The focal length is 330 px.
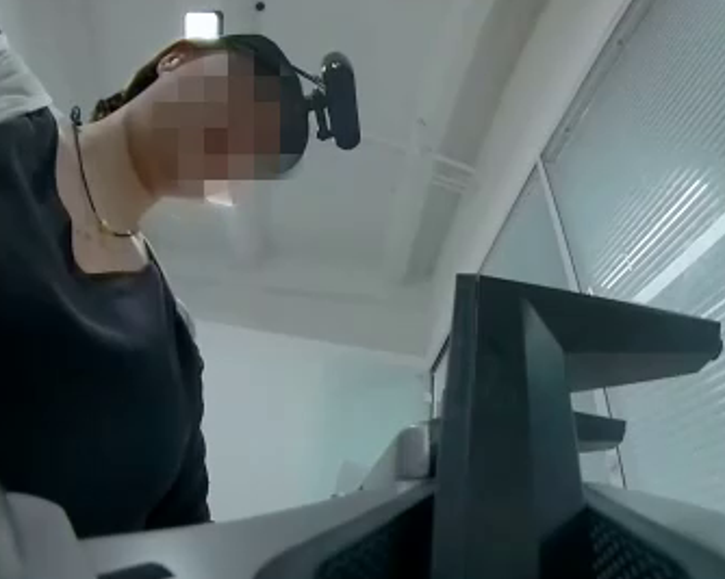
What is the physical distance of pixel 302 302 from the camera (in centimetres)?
308.5

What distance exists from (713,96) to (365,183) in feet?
7.90

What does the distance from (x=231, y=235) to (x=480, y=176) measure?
7.036 ft

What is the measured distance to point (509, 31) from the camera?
64.01 inches

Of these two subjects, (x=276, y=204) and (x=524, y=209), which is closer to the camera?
(x=524, y=209)

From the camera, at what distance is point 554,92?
109.6cm

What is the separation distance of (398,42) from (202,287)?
8.264 ft

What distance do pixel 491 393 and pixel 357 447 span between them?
8.104 ft

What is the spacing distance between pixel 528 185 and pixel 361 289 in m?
2.13

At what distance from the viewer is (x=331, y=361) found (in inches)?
106.95

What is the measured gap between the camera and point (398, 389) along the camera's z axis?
2568 mm

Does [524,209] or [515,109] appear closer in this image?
[524,209]

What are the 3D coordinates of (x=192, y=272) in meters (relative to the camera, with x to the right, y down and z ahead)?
(-1.616, -0.180, 3.248)

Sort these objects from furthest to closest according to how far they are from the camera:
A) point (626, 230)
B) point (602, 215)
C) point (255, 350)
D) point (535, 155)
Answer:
point (255, 350) > point (535, 155) > point (602, 215) > point (626, 230)

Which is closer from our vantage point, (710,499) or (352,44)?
(710,499)

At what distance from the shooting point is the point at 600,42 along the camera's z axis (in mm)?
774

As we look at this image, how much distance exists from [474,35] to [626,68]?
1.23 metres

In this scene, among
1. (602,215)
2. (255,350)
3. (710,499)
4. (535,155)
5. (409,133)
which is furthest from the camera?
(255,350)

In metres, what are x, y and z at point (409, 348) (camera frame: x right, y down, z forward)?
(0.385, 0.504, 2.826)

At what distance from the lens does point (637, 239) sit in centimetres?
53.6

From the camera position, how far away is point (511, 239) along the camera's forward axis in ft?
4.24

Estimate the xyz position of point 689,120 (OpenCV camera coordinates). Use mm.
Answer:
(621, -393, 421)

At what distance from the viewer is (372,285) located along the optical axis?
3.22 m
